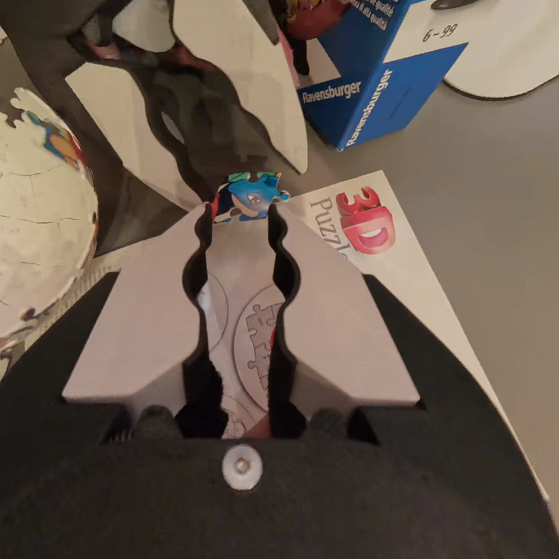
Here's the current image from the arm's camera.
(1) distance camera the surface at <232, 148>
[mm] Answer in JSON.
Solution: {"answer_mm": 187}
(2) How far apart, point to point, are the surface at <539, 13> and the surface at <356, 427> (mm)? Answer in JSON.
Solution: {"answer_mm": 255}
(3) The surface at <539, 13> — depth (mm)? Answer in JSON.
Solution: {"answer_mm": 191}
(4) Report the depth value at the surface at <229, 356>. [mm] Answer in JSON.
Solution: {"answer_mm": 161}
